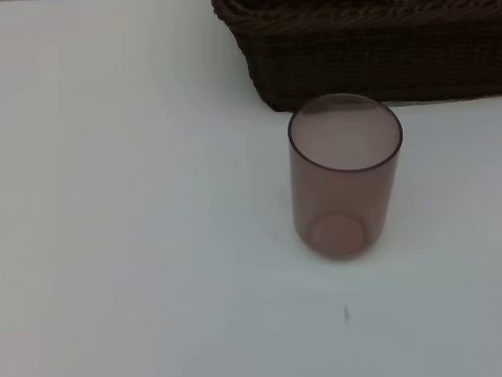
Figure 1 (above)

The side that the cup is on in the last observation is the right.
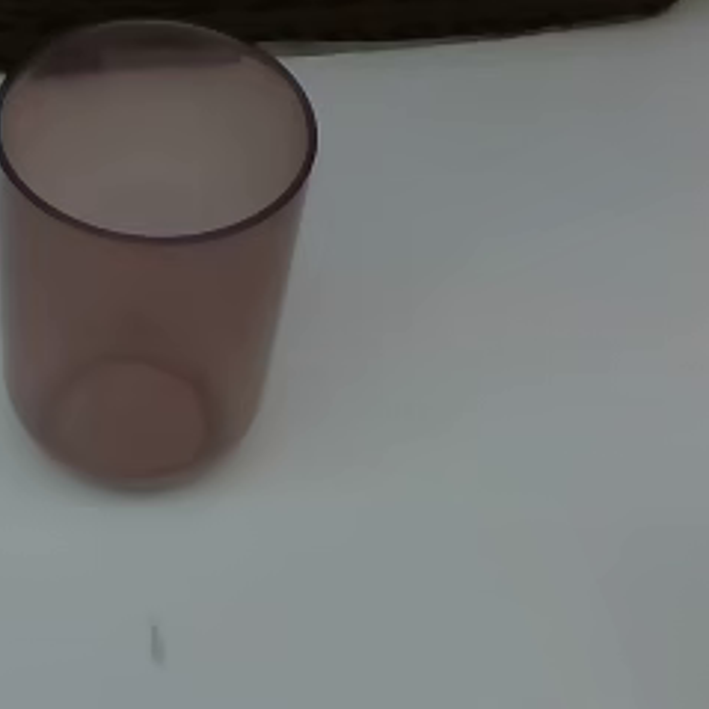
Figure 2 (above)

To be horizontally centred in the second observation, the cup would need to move right.
